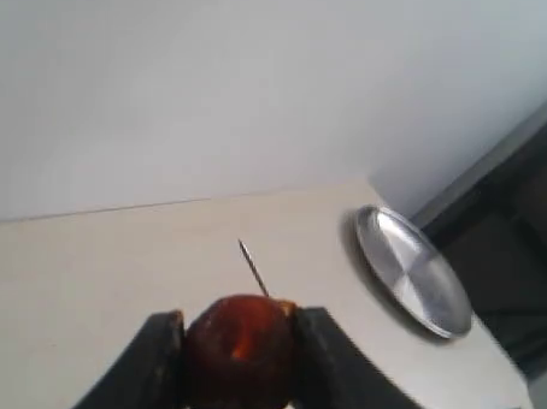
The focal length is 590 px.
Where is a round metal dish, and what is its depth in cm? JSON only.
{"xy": [412, 288], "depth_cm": 80.1}
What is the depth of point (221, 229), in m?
0.61
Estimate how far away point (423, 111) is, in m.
0.84
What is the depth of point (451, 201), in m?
1.59
